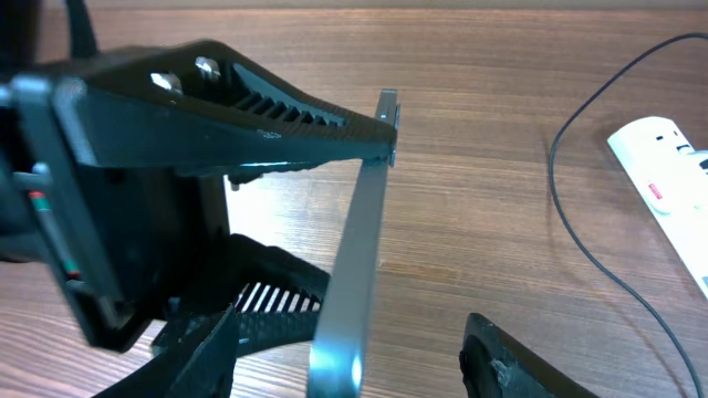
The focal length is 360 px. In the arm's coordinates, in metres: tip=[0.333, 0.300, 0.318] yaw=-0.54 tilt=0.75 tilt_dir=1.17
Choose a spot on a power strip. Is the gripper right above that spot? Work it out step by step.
Power strip: pixel (665, 166)
Where the gripper would land: (349, 329)
Gap right in the picture ≈ 0.288 m
Gap up in the picture ≈ 0.152 m
Picture right, in the arm's axes = (cos(yaw), sin(yaw)) = (cos(-0.54), sin(-0.54)) = (0.858, -0.514)
Picture up, in the arm's axes = (-sin(yaw), cos(yaw)) = (0.514, 0.858)
Move = gap right × picture right + gap up × picture up = 0.288 × (0.858, -0.514) + 0.152 × (0.514, 0.858) = (0.325, -0.018) m
New position = tip + move = (0.333, 0.300) + (0.325, -0.018) = (0.658, 0.282) m
Distance to move = √(0.325² + (-0.018)²) = 0.325 m
Lined up (within 0.02 m)? 0.325 ≥ 0.02, so no
